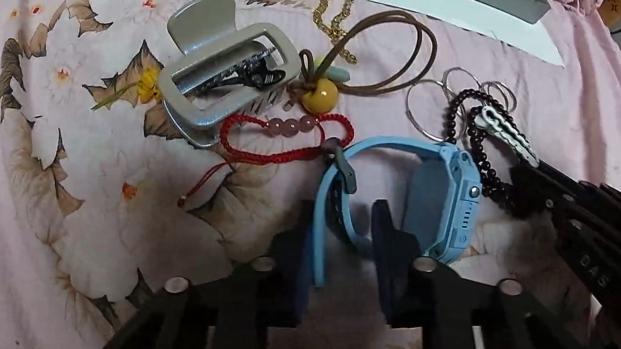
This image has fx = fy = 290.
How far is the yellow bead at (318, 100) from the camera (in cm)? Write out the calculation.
True size ~ 1.8 cm
Edge pixels: (308, 111), (334, 85)
Apparent size = sqrt((334 - 308)**2 + (111 - 85)**2) = 37 px
Distance from the camera = focal length * true size / apparent size = 290 * 1.8 / 37 = 14.1 cm
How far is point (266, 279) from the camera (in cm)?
7.1
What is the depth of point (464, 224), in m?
0.110
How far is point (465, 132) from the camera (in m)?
0.172
